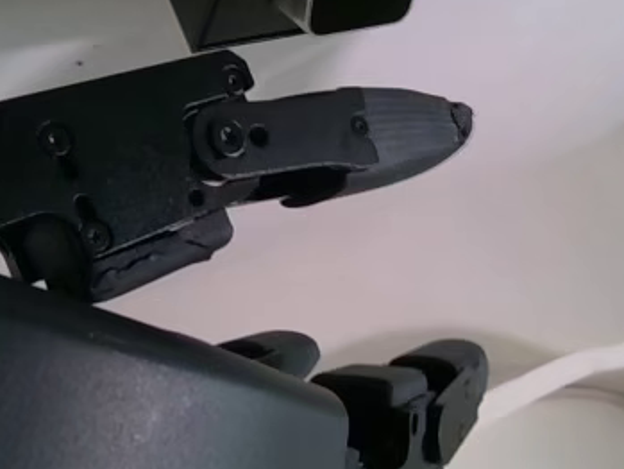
Query: Which sits closer to the camera, the point at 328,272 or the point at 388,79, in this frame?
Result: The point at 388,79
Query: Which sits closer to the camera, the point at 483,17 or the point at 601,426, in this frame?
Result: The point at 483,17
Query: Which sits closer to the camera, the point at 503,151 or the point at 492,133, in this frame?
Result: The point at 492,133
Query: Find the depth of the point at 580,443. No need to be exact.
Result: 87cm
